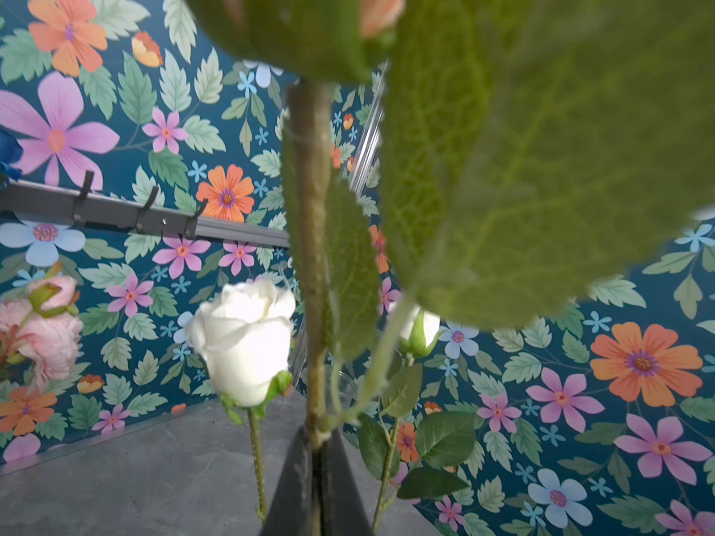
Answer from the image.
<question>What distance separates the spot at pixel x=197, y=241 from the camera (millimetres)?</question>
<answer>Around 534 millimetres</answer>
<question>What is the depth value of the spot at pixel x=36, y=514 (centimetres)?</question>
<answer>Around 35.1 centimetres</answer>
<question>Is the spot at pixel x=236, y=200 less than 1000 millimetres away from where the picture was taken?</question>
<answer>Yep</answer>
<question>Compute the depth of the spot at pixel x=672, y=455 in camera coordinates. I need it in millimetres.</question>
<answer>Around 507 millimetres</answer>
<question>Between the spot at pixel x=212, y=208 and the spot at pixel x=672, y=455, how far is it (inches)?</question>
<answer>Around 32.3 inches</answer>
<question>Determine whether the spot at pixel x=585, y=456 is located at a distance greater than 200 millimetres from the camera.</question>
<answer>Yep</answer>
